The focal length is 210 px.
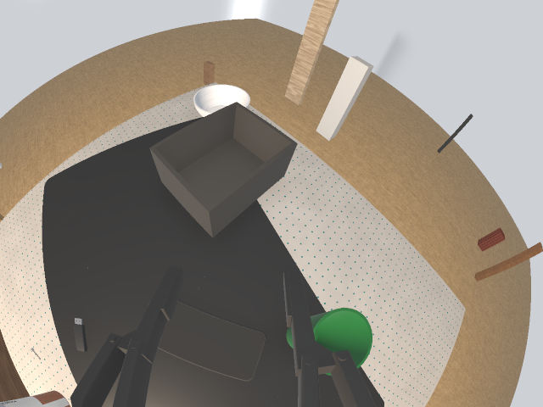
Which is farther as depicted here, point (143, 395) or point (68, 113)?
point (68, 113)

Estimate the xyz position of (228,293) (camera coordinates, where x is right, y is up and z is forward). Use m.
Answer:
(-0.058, -0.122, 0.265)

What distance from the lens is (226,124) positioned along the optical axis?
35.5 centimetres

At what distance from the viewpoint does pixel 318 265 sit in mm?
312

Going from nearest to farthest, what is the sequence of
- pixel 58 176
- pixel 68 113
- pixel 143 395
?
1. pixel 143 395
2. pixel 58 176
3. pixel 68 113

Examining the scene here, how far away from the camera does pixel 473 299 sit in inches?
50.17

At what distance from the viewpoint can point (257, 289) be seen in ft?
0.906

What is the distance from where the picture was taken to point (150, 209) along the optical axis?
0.981 feet

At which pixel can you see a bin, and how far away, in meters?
(222, 164), 0.366 meters

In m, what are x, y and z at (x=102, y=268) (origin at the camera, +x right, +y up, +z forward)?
(-0.253, -0.097, 0.235)

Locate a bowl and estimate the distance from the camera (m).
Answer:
(219, 98), 0.442 m

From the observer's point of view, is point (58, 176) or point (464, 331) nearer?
point (58, 176)

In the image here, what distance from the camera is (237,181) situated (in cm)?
35.4

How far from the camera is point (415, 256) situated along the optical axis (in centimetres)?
35.6

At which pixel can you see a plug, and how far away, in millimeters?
(80,335), 169 millimeters

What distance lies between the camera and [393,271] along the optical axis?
330mm

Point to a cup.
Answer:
(342, 333)

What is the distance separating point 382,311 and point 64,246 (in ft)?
1.790

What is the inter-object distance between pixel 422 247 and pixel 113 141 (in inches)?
79.39

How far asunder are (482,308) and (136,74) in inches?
189.48

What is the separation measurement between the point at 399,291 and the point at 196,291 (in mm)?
340
